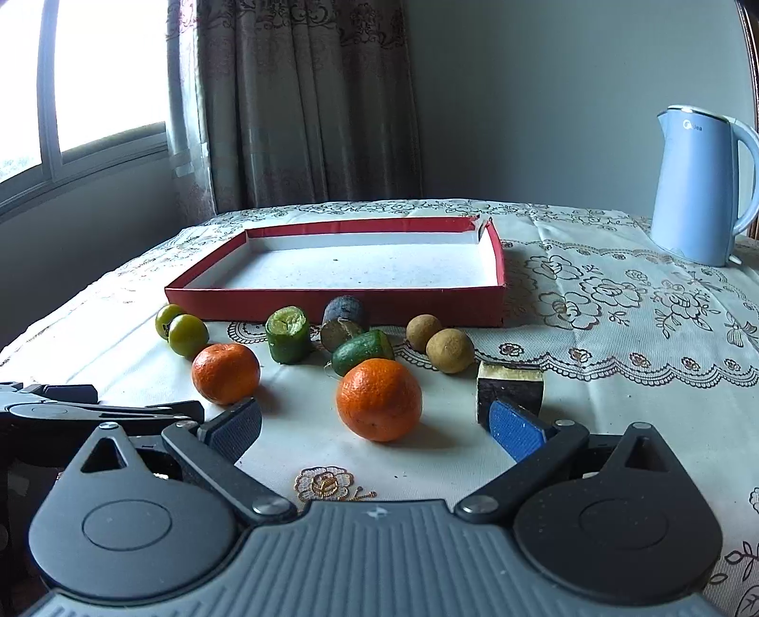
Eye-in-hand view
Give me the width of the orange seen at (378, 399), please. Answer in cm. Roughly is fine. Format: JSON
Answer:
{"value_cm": 4}
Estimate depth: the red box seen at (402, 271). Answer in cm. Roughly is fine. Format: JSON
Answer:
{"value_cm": 37}
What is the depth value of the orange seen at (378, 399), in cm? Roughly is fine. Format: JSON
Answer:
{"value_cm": 16}
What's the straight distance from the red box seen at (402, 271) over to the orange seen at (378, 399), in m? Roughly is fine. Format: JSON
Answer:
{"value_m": 0.22}
